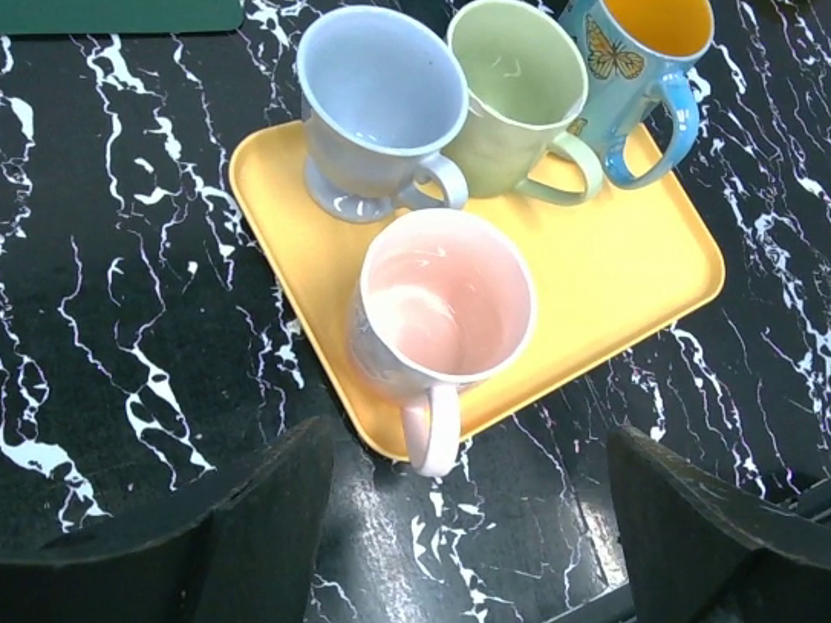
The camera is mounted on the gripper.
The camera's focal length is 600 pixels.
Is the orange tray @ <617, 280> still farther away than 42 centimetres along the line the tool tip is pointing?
Nope.
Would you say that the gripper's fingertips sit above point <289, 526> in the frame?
Yep.
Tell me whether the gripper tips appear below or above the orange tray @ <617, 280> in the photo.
Below.
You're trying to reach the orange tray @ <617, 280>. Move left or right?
right
